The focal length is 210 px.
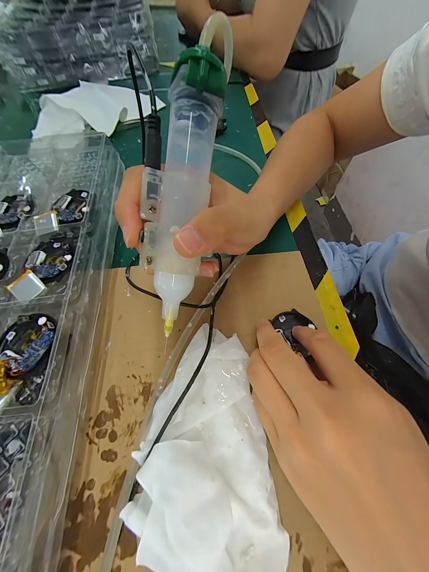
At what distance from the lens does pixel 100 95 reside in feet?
1.183

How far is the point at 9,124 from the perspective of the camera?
491 millimetres

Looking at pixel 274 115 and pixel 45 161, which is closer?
pixel 45 161

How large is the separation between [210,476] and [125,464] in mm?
63

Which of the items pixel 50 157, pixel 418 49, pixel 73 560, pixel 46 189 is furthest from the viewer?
pixel 50 157

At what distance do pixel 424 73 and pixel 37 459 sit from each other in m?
0.375

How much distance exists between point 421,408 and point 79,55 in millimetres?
803

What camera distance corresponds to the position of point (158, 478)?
0.119 metres

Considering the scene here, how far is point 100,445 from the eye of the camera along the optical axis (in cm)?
15.0

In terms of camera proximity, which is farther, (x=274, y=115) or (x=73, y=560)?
(x=274, y=115)

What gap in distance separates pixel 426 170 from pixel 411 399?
79.6 cm

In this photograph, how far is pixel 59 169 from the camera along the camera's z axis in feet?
0.805

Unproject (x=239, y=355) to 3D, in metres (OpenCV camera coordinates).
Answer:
(0.020, 0.054, 0.164)

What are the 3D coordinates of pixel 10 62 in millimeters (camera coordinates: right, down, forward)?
(-397, -435, 411)

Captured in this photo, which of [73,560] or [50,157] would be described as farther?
[50,157]

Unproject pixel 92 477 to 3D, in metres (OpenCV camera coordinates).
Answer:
(-0.082, 0.128, 0.142)

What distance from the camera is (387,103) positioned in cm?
19.6

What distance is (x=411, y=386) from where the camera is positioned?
0.248 m

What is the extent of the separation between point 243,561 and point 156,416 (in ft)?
0.280

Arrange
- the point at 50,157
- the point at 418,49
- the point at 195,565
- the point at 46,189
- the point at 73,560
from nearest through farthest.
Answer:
the point at 195,565, the point at 73,560, the point at 418,49, the point at 46,189, the point at 50,157

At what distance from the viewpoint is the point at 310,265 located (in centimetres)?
22.0

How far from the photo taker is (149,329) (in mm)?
191

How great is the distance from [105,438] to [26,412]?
54 millimetres
